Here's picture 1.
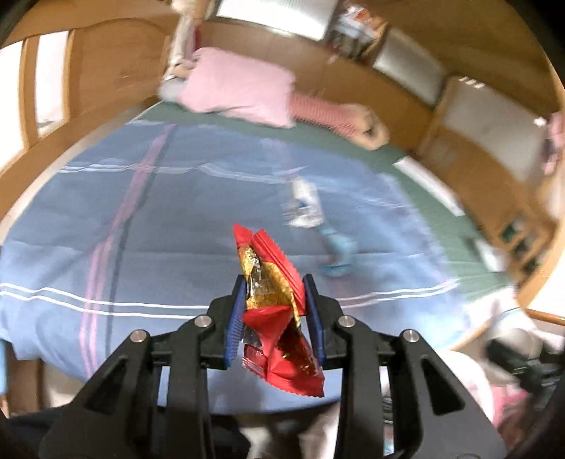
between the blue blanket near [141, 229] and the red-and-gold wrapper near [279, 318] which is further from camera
The blue blanket lies farther out.
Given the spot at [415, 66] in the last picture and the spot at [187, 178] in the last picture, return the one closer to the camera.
The spot at [187, 178] in the last picture is in front.
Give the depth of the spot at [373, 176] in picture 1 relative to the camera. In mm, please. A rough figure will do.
730 millimeters or so.
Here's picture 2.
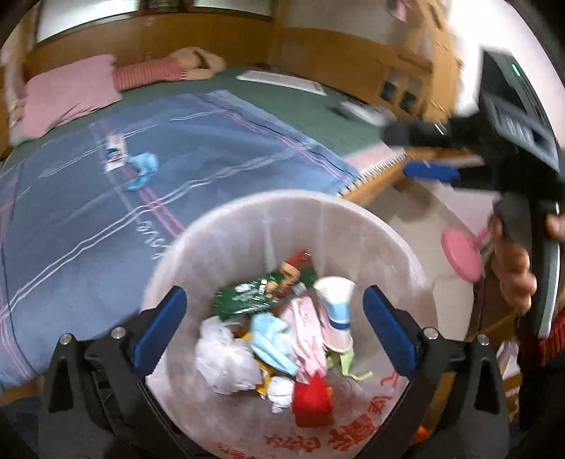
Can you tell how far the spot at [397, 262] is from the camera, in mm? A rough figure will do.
I'd say 206 millimeters.
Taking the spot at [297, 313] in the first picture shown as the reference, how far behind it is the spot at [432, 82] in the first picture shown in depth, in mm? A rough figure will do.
Just about 1038 millimeters.
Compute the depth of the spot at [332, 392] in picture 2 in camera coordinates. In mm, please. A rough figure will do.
199 millimeters from the camera.
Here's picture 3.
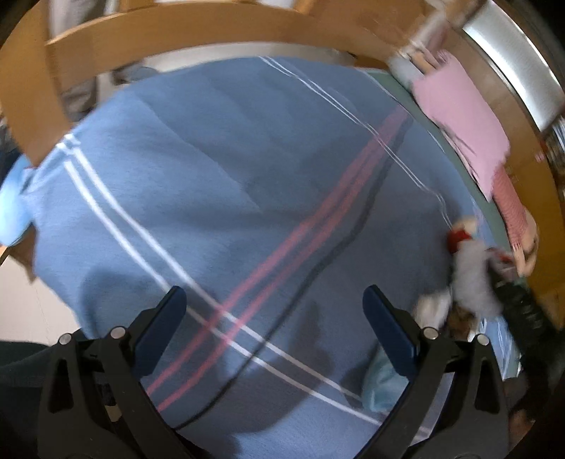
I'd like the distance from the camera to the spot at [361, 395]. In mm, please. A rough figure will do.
It's roughly 129 millimeters from the lens.
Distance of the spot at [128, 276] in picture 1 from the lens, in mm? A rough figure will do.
The camera is 224 millimeters from the spot at [128, 276] in picture 1.
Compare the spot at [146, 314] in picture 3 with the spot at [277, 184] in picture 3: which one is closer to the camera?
I'd say the spot at [146, 314] in picture 3.
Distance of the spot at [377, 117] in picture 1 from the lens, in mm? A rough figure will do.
Roughly 1361 millimeters from the viewpoint.
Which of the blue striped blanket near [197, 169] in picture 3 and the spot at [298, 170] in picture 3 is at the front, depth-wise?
Should be the blue striped blanket near [197, 169] in picture 3.
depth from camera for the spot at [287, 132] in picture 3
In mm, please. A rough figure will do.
It's roughly 209 millimeters from the lens.
